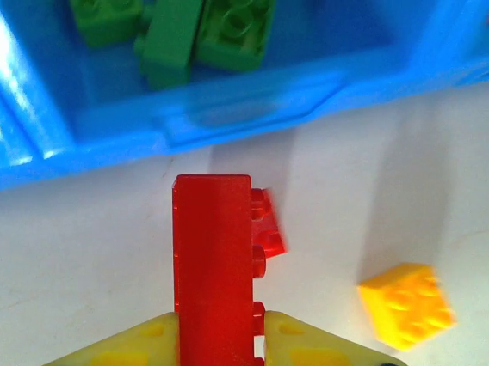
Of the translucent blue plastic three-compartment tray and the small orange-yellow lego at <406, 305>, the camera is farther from the small orange-yellow lego.
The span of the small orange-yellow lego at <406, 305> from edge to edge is 3 cm.
